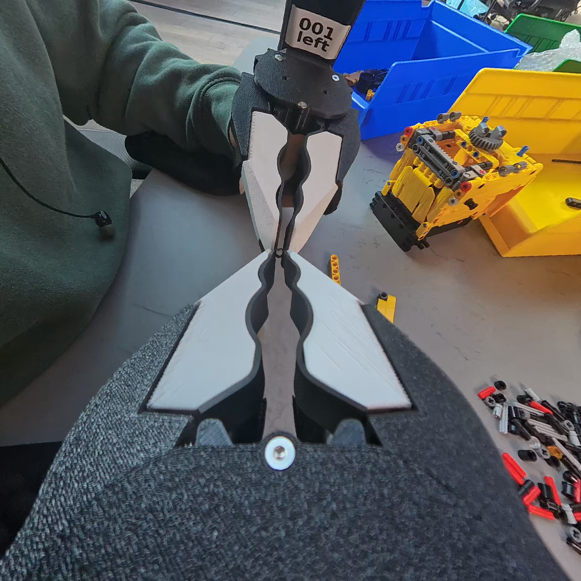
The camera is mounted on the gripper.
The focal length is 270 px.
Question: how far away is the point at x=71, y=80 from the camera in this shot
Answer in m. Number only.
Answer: 0.257

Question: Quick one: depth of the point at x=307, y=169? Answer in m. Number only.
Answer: 0.177

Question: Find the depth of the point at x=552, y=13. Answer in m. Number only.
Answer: 2.362

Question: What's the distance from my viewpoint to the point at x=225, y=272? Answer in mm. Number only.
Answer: 256

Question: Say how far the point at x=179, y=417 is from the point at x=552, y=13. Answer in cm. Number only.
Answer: 415.0

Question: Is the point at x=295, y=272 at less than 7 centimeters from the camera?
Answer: no

